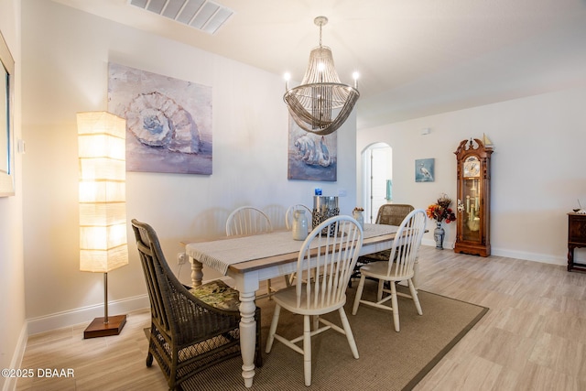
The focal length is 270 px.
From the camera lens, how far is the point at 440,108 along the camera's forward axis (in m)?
4.86

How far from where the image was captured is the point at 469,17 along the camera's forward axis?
7.47 ft

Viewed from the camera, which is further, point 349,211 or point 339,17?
point 349,211

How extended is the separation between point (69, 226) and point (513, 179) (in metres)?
5.81

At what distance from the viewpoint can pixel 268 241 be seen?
209 cm

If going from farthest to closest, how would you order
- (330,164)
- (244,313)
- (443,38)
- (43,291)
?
(330,164) → (443,38) → (43,291) → (244,313)

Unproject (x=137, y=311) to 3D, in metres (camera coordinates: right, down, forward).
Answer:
(-1.39, 1.05, 2.46)

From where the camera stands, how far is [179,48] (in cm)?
272

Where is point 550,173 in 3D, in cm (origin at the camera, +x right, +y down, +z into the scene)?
(383, -33, 407)

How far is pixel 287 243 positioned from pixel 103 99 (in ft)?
6.47

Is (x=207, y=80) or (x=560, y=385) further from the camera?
(x=207, y=80)

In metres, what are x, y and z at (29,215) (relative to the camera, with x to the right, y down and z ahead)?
(-1.98, 0.15, 2.06)

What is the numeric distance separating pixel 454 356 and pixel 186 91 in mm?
3119

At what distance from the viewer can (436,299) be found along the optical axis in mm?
2691

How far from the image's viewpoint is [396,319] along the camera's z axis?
6.86ft

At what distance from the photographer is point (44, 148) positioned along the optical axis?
210cm

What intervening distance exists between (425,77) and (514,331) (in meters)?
2.90

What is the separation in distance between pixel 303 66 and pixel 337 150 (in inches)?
54.4

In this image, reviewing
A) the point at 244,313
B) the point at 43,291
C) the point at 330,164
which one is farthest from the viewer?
the point at 330,164

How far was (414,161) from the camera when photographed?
18.4 feet

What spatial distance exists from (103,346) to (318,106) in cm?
234

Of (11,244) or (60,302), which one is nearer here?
(11,244)

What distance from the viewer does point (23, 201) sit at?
6.63 feet
